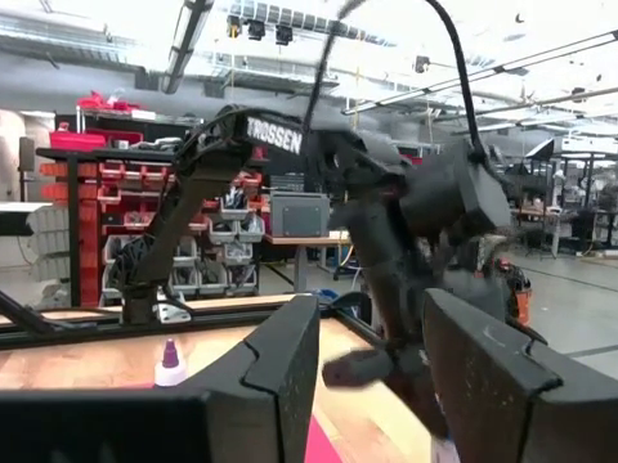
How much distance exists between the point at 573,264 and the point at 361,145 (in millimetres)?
6142

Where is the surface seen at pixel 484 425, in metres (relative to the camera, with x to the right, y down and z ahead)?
(0.031, 0.034, 0.071)

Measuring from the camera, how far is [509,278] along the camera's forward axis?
276.1 centimetres

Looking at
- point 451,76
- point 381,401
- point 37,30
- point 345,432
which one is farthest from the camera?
point 451,76

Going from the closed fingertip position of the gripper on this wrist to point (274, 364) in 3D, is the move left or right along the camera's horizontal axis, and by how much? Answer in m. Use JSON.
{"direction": "left", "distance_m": 0.022}

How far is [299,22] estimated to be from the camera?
4.192 m

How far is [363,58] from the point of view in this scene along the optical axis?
5010mm

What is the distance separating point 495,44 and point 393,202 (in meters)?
5.180

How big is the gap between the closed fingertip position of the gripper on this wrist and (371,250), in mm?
230

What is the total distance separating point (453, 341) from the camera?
8.3 centimetres

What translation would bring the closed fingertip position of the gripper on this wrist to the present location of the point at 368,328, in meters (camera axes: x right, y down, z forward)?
(0.094, 0.158, 0.643)

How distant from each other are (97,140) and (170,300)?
205.1 cm

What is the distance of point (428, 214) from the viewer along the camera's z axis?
0.313 metres

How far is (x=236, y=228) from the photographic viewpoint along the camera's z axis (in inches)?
93.67

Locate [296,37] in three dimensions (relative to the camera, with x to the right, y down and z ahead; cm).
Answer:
(-12.8, -215.4, 462.8)

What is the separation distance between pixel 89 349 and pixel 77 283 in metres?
2.191

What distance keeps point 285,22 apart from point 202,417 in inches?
184.76

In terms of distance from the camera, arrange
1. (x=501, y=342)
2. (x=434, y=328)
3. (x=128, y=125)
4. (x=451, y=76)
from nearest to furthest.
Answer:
(x=501, y=342)
(x=434, y=328)
(x=128, y=125)
(x=451, y=76)

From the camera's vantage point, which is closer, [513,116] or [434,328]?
[434,328]

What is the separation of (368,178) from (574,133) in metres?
6.383

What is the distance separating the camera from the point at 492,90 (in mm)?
5387

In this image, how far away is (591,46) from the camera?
433.9 centimetres

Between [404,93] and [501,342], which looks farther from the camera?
[404,93]

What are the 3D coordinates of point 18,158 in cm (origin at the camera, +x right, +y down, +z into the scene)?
(-321.9, -80.8, 476.8)

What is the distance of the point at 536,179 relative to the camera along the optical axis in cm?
543.8

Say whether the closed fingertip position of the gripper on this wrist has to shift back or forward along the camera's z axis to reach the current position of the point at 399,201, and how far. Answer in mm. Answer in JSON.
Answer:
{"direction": "forward", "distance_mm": 225}

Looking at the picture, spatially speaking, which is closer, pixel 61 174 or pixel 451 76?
pixel 61 174
